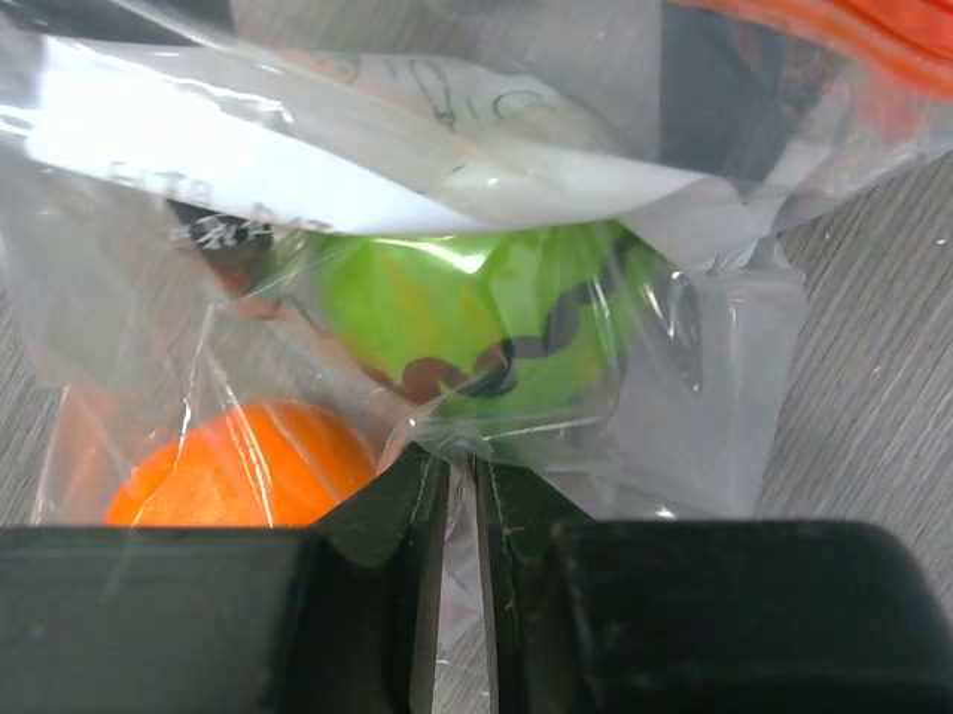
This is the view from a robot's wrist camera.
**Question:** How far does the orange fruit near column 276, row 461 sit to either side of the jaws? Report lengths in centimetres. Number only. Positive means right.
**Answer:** -4.4

